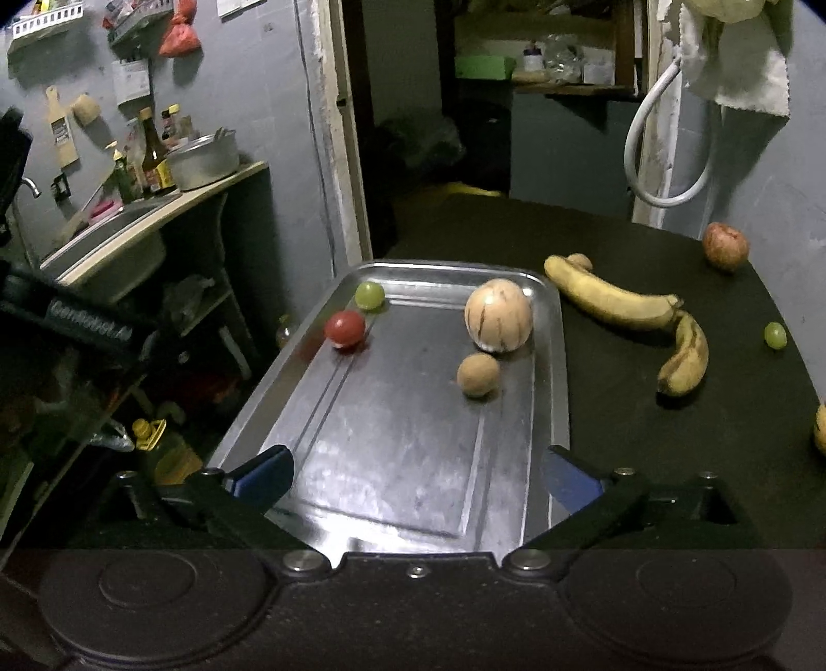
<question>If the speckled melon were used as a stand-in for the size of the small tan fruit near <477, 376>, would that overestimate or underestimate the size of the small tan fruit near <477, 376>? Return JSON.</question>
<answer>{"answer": "overestimate"}</answer>
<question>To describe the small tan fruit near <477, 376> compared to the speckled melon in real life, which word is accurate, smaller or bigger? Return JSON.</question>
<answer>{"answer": "smaller"}</answer>
